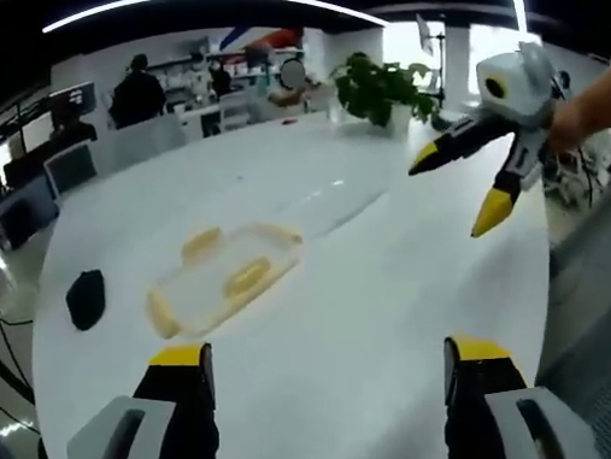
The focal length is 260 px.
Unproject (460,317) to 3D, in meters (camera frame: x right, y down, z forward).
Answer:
(0.150, 0.088, 0.207)

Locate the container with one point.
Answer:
(222,281)

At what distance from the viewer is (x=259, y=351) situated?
0.205 meters

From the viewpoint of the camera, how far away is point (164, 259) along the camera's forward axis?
1.055ft

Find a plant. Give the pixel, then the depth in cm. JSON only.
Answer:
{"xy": [383, 87], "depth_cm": 68.1}

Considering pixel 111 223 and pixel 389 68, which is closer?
pixel 111 223

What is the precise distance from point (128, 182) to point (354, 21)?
640.3cm

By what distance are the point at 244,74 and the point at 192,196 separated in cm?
499.8

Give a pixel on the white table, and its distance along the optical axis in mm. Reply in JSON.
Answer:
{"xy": [346, 333], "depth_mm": 215}

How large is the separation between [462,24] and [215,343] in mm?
6254

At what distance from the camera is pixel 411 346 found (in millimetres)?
192

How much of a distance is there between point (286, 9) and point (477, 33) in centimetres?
401.8

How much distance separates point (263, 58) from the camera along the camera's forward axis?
3.501 m

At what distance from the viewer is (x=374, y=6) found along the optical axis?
3.893 metres

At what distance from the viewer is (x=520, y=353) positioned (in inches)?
6.03

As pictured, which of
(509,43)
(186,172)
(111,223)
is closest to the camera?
(111,223)

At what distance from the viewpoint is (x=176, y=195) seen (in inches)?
19.79

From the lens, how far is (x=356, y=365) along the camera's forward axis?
0.608 feet

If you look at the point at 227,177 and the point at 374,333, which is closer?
the point at 374,333

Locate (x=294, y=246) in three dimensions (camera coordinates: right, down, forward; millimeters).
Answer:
(-14, 21, 322)
